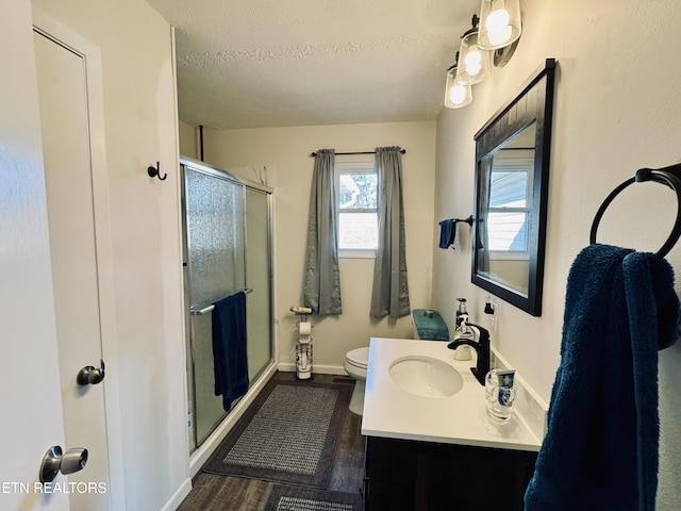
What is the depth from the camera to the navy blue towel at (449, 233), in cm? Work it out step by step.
Edges: (448, 218), (447, 249)
Real span parallel to the image plane: about 19.0 cm
Span in pixels = sqrt((448 - 447)^2 + (249 - 218)^2) = 31 px
Focal length: about 300 px
Distance from the camera = focal length * real span / span in pixels = 300 * 19.0 / 31 = 183.9 cm
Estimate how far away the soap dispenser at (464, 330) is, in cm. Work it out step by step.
Edges: (464, 298), (463, 360)
Real span parallel to the image plane: about 30.3 cm
Span in pixels = sqrt((464 - 463)^2 + (360 - 298)^2) = 62 px
Distance from the camera = focal length * real span / span in pixels = 300 * 30.3 / 62 = 146.6 cm
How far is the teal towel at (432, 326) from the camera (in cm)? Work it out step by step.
Edges: (413, 325), (447, 325)
Real span parallel to the image plane: about 23.3 cm
Span in pixels = 447 - 413 = 34 px
Distance from the camera = focal length * real span / span in pixels = 300 * 23.3 / 34 = 205.6 cm
